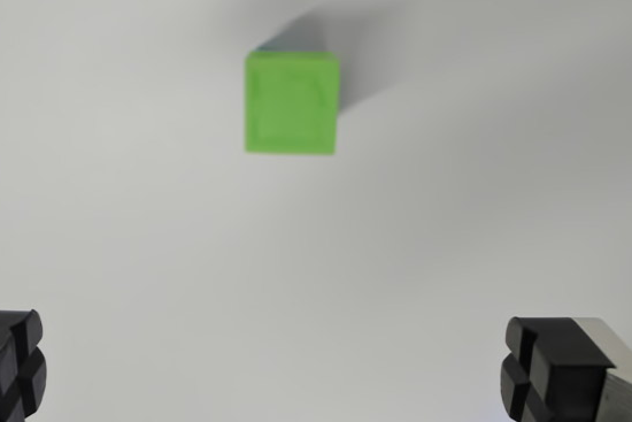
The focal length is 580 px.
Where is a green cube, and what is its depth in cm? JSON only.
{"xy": [291, 86], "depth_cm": 32.8}
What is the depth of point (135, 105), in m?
0.439
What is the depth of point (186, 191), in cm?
45.9
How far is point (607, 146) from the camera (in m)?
0.445
